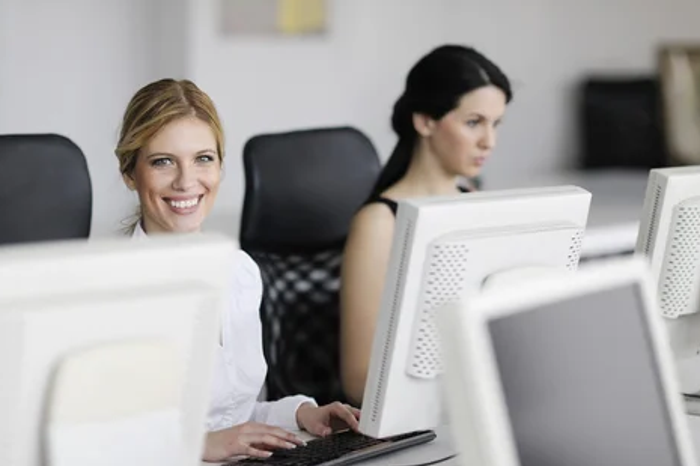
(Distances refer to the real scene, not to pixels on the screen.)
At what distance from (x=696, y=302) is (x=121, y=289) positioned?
1354 millimetres

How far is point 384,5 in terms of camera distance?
6.57 metres

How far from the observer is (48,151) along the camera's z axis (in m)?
2.84

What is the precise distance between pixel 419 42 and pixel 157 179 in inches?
170

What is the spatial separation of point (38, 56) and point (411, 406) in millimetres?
3795

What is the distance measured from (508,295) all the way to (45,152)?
1.69 m

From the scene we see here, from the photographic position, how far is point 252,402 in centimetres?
258

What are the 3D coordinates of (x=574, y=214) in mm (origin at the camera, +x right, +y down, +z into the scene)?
(326, -27, 2147)

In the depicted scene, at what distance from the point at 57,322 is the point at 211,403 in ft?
3.43

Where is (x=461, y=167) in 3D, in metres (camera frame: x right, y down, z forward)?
(0.25, -0.15, 3.27)

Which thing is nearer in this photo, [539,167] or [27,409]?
[27,409]

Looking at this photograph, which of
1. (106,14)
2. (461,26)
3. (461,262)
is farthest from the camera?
(461,26)

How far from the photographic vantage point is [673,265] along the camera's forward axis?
99.2 inches

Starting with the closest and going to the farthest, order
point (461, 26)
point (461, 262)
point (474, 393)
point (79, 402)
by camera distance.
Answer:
point (474, 393) → point (79, 402) → point (461, 262) → point (461, 26)

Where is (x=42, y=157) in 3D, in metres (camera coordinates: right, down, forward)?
(-0.59, -0.15, 2.82)

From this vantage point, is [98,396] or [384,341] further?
[384,341]

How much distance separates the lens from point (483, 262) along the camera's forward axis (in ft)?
6.61

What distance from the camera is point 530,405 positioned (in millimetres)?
1342

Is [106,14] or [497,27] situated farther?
[497,27]

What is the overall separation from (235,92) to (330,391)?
2.79m

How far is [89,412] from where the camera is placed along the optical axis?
1.50 m

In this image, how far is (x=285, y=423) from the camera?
8.27 feet

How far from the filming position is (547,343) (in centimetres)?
137
